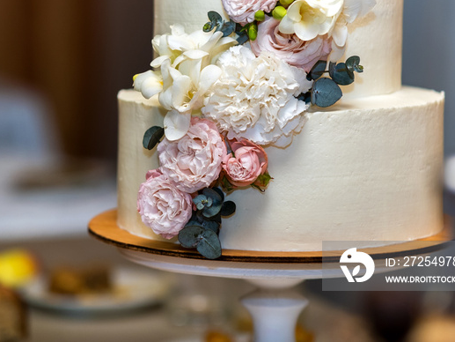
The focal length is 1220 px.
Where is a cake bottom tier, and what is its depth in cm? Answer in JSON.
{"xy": [320, 174], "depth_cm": 91.9}
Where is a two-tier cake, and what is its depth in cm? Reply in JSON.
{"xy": [278, 107], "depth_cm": 87.7}
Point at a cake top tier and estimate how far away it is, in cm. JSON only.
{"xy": [364, 33], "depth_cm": 96.0}
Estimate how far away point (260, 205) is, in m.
0.923
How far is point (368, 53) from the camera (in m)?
0.965
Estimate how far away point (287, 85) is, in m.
0.878
